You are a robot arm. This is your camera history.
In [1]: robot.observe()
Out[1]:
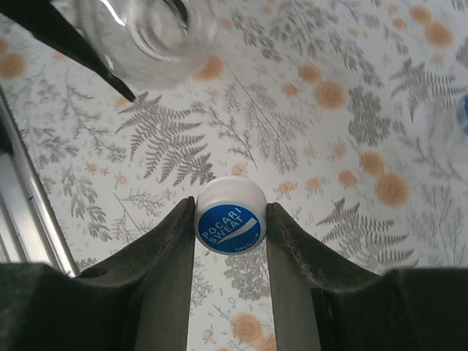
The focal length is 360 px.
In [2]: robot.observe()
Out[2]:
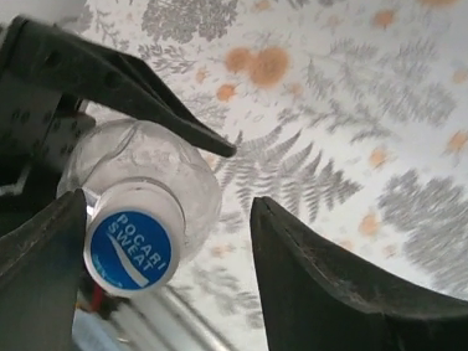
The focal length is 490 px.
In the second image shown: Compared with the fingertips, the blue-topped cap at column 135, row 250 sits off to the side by 9 mm left.
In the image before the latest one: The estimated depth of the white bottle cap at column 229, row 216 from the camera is 135 mm.
